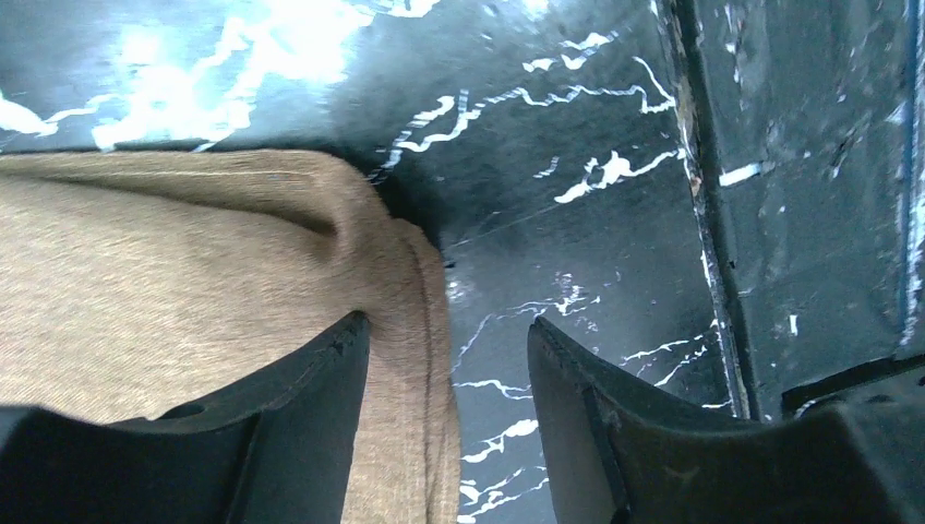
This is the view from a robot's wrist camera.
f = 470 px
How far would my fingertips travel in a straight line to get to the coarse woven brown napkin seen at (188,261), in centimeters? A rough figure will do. 8
